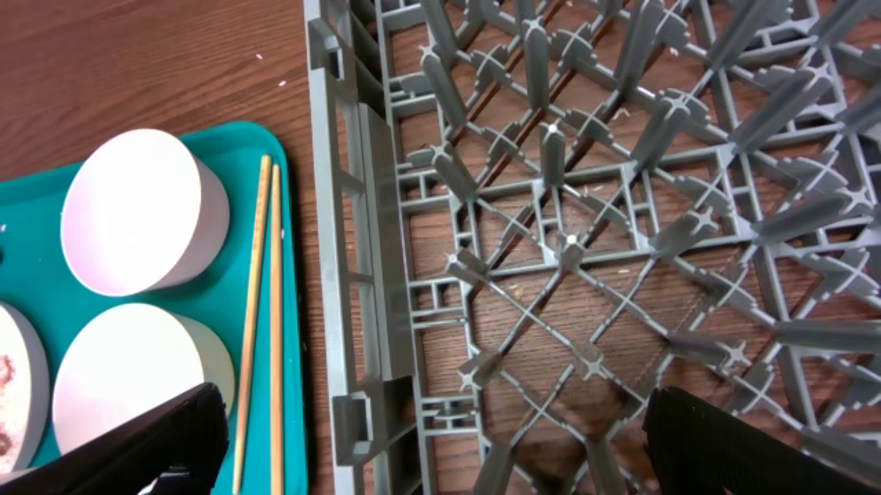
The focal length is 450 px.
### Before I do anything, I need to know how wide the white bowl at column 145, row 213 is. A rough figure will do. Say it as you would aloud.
twelve centimetres

